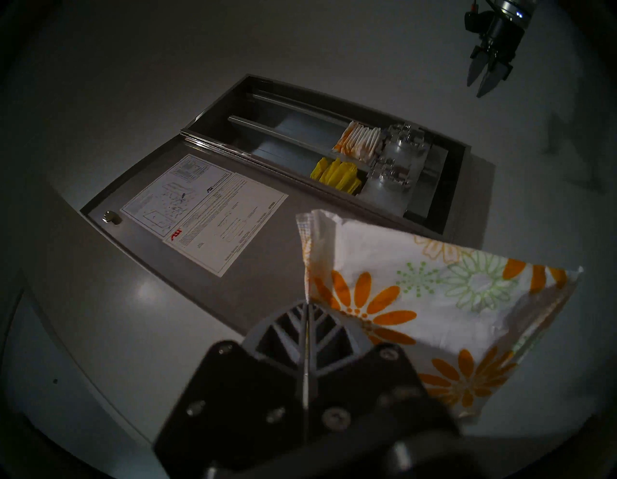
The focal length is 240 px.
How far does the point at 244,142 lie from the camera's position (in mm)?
664

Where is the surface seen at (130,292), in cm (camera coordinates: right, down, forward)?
(-59.4, 17.6, 71.5)

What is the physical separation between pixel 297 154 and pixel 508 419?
0.72 meters

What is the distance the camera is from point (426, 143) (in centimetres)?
53.2

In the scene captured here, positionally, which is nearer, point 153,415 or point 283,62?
point 153,415

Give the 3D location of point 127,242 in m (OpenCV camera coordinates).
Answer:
(-0.322, 0.004, 0.383)

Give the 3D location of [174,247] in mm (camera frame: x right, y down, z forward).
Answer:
(-229, 12, 386)

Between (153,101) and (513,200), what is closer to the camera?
(513,200)

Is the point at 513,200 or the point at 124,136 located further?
the point at 124,136

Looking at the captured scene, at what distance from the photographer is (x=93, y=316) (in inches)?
26.64

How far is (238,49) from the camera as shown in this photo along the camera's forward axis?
0.83 metres

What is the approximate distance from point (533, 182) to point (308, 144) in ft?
2.03

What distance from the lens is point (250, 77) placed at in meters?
0.65

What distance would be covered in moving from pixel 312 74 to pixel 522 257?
0.81 m

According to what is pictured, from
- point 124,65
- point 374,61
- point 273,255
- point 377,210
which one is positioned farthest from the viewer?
point 124,65

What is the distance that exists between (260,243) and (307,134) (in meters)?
0.42

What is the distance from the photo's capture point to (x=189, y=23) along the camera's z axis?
78.4cm

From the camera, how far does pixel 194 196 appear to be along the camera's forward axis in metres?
0.45

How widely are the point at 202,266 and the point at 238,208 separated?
0.13 metres

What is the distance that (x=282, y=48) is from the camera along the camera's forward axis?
779 millimetres

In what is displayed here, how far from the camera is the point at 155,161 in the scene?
1.667 ft

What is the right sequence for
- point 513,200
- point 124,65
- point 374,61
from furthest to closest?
point 124,65, point 374,61, point 513,200

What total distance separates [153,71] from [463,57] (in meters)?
1.13
